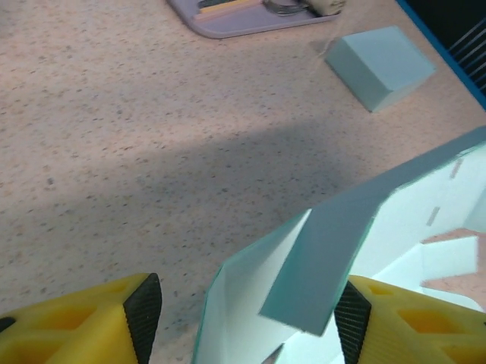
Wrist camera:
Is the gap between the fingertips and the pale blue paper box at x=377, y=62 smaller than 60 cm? yes
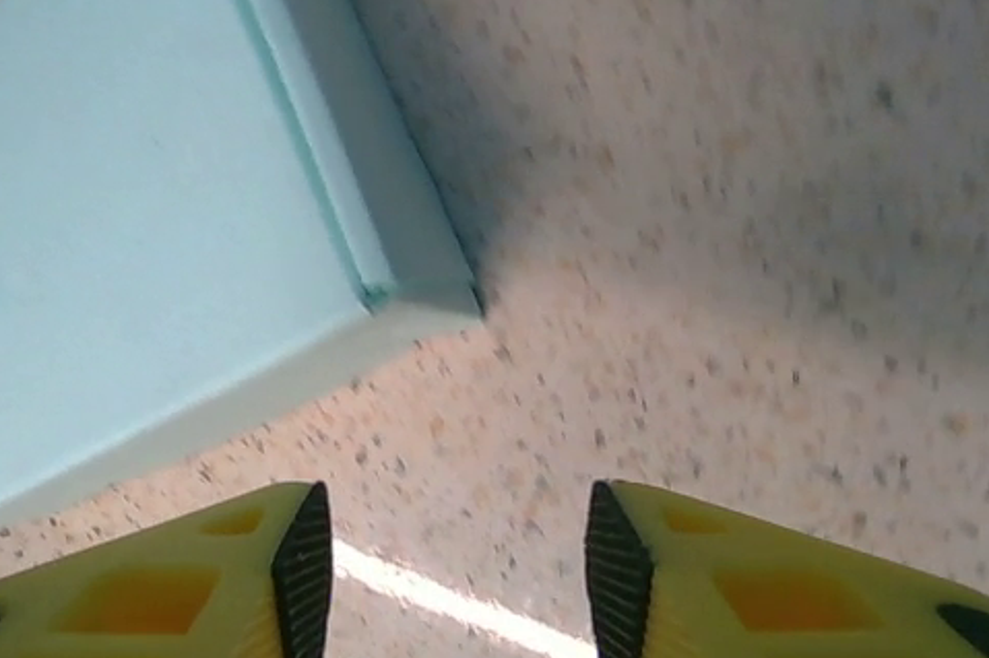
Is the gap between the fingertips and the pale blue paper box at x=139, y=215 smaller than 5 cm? no
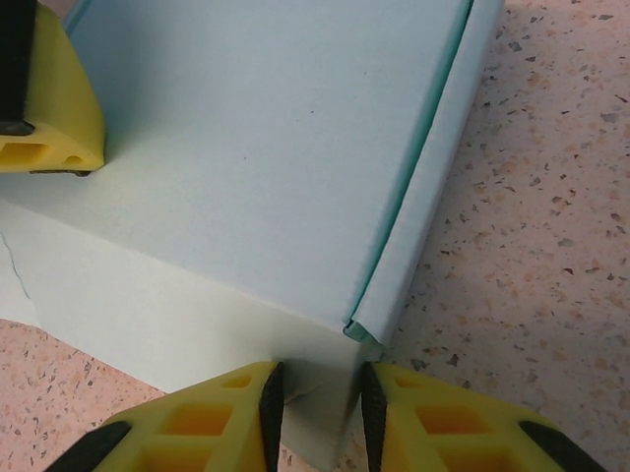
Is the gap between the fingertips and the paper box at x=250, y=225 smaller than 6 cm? yes
